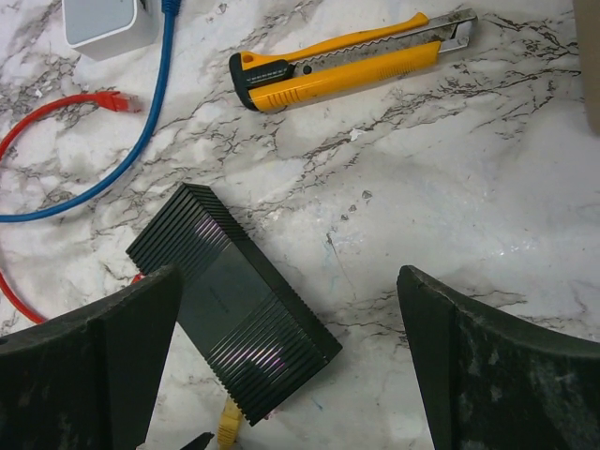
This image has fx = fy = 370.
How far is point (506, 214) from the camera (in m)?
0.195
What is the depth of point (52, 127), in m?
0.307
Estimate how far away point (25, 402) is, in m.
0.066
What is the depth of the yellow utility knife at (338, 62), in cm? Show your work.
Real size ≈ 13.6 cm
Edges: (235, 85), (469, 34)
Apparent size = √((469 - 235)² + (85 - 34)²) = 239 px
Depth = focal length × real size / apparent size = 370 × 13.6 / 239 = 21.1 cm
